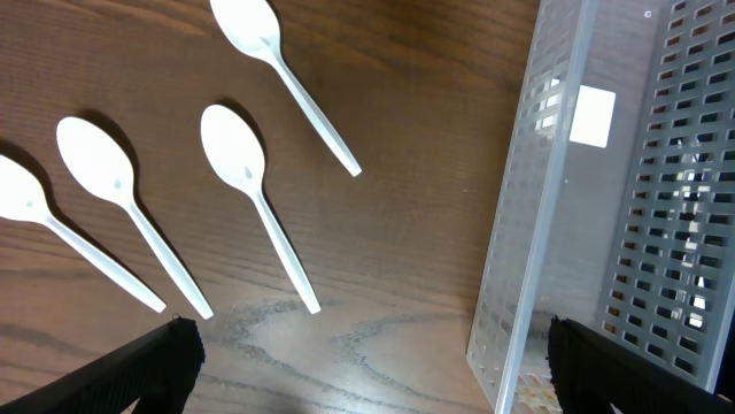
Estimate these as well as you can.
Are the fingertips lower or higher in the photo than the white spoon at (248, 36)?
lower

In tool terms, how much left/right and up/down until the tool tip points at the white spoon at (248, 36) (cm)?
left: 8.6, up: 6.5

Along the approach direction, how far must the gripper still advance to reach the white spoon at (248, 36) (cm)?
22.0

